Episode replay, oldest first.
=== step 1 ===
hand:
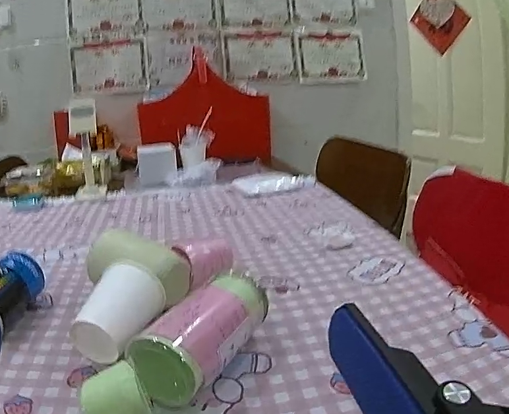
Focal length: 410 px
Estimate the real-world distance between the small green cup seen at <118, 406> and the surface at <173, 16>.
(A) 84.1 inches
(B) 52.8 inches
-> (B)
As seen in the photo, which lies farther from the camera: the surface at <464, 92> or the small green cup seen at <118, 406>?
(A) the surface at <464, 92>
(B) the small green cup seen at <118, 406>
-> (A)
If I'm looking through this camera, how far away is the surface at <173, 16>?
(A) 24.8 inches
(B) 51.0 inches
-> (B)
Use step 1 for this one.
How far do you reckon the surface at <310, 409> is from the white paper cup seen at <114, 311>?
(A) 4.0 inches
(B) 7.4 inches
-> (B)
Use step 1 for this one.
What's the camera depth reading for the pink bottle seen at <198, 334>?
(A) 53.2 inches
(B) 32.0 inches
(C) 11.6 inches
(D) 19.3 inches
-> (C)
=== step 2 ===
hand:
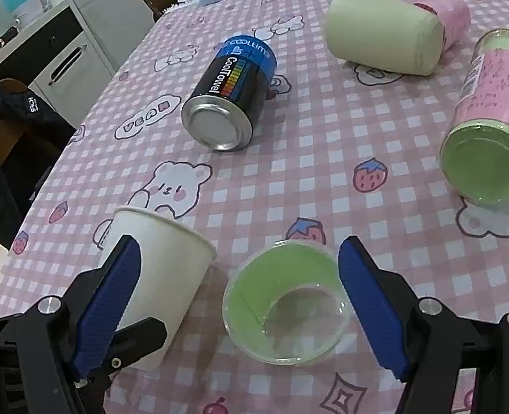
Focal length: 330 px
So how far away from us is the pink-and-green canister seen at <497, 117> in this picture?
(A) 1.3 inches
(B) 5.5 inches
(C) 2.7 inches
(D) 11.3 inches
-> (B)
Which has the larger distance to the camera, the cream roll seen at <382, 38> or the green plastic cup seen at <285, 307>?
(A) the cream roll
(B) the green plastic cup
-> (A)
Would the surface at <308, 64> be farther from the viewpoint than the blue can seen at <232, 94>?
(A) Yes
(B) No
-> (A)
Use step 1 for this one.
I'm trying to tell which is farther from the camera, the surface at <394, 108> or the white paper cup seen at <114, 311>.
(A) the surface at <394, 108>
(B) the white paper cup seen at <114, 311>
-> (A)
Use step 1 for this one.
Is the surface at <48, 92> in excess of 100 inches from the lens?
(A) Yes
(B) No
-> (B)
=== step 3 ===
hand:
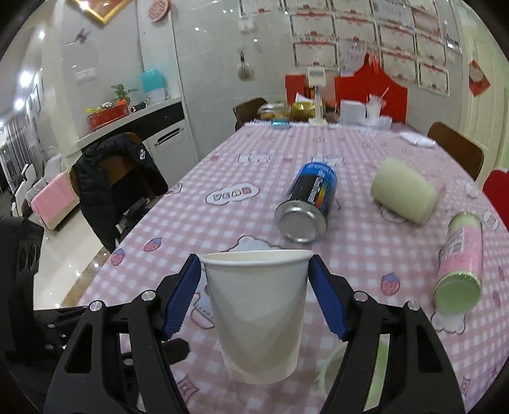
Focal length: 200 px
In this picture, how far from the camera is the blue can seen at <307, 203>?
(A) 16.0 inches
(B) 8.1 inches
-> (B)
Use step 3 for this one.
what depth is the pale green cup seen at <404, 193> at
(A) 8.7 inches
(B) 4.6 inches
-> (A)
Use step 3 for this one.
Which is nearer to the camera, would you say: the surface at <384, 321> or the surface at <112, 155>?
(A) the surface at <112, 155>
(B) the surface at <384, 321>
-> (B)
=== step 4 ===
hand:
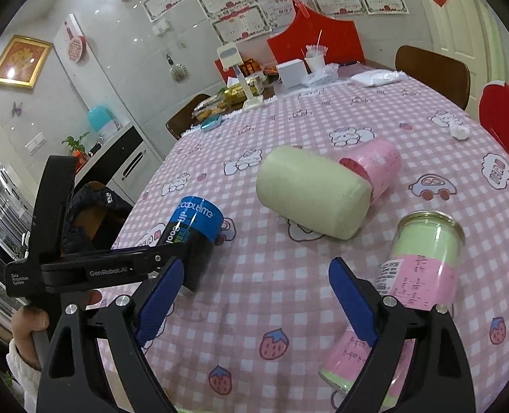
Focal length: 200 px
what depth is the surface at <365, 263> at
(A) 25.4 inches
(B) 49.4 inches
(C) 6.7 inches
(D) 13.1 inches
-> (C)
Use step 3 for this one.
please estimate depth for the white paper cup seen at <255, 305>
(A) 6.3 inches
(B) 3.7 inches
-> (B)
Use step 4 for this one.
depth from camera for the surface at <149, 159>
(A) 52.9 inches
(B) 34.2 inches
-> (A)
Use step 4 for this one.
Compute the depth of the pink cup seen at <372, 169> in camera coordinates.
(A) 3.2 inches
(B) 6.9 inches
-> (B)
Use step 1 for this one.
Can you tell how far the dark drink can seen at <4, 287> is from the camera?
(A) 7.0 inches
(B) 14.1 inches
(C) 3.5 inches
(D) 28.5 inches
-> (B)
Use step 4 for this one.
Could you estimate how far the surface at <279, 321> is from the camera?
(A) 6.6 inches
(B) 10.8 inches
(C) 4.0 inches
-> (A)
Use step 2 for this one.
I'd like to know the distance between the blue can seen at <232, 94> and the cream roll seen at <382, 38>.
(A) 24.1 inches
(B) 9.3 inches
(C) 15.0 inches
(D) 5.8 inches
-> (D)
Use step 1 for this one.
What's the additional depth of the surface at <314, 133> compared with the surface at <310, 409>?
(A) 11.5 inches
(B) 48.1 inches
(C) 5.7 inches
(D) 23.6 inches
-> (B)
